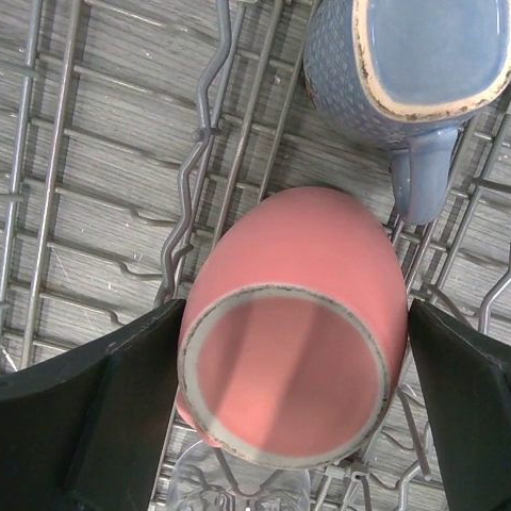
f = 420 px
Given the gripper's current pointing direction, how far ahead of the fingertips is the light blue ceramic mug located at (400,69)? Use a full sentence. The forward distance from the fingertips along the gripper's axis to the light blue ceramic mug located at (400,69) is 1.0 inches.
How far is the fingertip position from the salmon-pink mug located at (294,332)? Use a full sentence. The salmon-pink mug located at (294,332) lies roughly 1.7 inches from the fingertips.
lateral delta fingertips to the light blue ceramic mug located at (400,69)
Use a full sentence. The side offset from the fingertips to the light blue ceramic mug located at (400,69) works out to 1.1 inches right.
